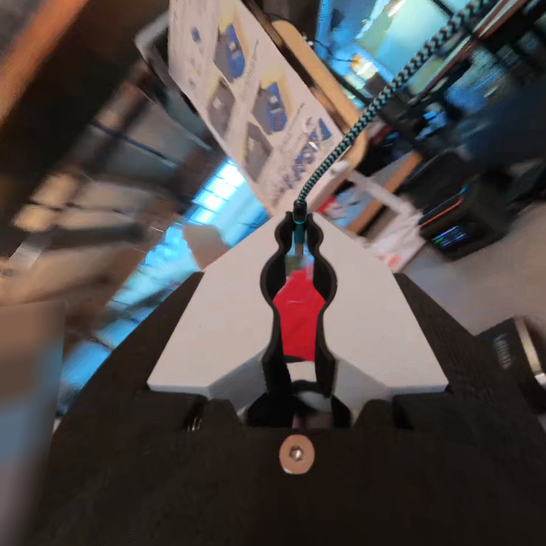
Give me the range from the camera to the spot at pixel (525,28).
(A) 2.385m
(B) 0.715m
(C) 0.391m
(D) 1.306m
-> (D) 1.306m
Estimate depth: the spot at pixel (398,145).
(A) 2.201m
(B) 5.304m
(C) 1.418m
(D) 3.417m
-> (D) 3.417m
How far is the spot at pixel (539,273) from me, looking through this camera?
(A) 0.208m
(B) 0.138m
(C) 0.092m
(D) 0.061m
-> (A) 0.208m
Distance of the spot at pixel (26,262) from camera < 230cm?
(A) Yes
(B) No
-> (B) No
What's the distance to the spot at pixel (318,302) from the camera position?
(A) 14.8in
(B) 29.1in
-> (A) 14.8in
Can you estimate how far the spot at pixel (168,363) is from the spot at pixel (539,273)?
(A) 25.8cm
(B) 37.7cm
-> (A) 25.8cm
